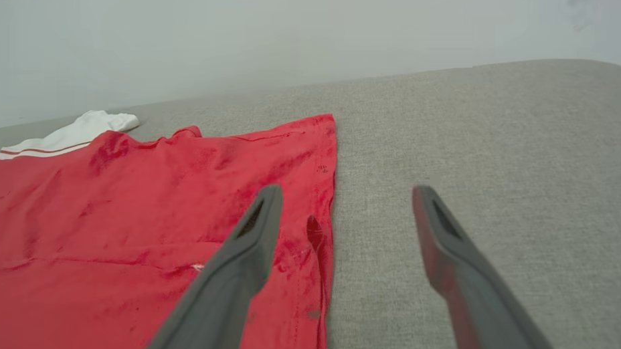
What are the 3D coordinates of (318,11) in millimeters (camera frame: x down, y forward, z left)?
(-269, 540, -14)

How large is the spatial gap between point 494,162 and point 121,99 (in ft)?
2.36

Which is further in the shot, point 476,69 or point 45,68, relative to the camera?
point 45,68

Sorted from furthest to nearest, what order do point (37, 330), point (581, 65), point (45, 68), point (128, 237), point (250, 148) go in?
point (45, 68)
point (581, 65)
point (250, 148)
point (128, 237)
point (37, 330)

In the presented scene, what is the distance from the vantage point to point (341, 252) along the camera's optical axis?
21.3 cm

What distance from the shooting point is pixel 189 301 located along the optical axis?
0.07 meters

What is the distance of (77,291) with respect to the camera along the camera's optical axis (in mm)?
234

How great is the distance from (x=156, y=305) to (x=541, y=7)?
63.9 centimetres

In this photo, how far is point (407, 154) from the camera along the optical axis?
0.893ft

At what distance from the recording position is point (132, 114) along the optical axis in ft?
1.42

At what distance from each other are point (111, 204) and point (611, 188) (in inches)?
15.50

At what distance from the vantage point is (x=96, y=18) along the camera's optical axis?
1.970ft

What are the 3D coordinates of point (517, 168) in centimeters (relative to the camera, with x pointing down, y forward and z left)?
(-0.5, 23.9, -16.0)

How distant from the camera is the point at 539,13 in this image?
48.7 cm

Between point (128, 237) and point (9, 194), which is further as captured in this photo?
point (9, 194)

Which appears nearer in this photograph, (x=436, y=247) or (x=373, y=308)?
(x=436, y=247)

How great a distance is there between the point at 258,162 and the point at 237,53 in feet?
1.29

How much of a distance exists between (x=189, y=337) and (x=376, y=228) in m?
0.17

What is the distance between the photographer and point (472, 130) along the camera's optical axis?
282 millimetres

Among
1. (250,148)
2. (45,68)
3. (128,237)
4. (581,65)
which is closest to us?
(128,237)

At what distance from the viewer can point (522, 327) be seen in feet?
0.20

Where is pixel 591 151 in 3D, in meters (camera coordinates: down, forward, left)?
(-0.019, 0.238, -0.224)

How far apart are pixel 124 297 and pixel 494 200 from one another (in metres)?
0.26
